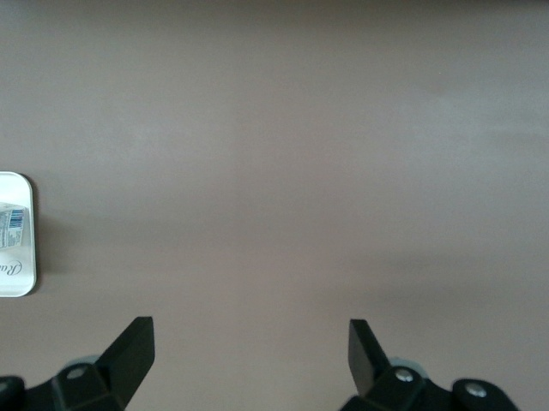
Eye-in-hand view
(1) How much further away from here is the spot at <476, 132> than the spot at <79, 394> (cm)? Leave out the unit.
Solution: 48.2
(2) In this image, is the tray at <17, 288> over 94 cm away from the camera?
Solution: No
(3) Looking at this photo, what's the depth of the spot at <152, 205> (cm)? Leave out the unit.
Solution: 58.1
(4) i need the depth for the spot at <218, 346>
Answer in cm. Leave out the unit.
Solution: 60.2
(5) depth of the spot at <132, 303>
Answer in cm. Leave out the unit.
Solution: 59.4
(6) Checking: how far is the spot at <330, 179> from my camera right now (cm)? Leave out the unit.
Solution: 58.1
